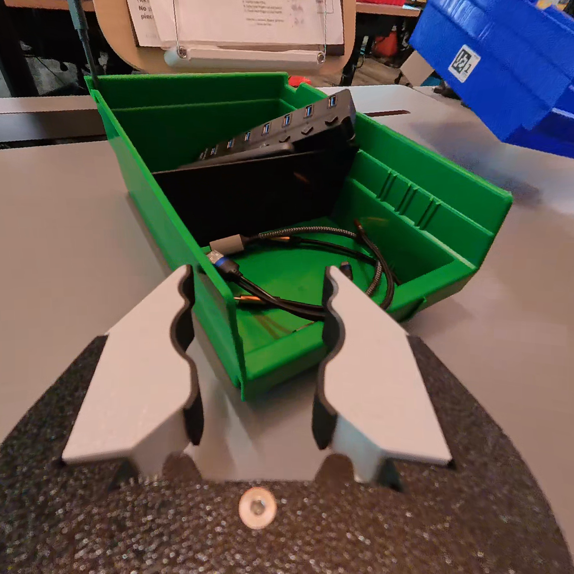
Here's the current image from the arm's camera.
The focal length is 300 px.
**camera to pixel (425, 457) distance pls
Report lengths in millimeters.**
About 63 mm.

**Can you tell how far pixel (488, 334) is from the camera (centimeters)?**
It's roughly 27.2 cm from the lens.

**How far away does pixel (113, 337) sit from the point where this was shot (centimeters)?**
About 8.6 cm from the camera.

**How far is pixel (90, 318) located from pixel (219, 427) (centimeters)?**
12.5 cm

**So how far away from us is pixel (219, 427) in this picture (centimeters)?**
Somewhere near 17.7 cm.

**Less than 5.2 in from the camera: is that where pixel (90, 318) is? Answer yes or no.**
no

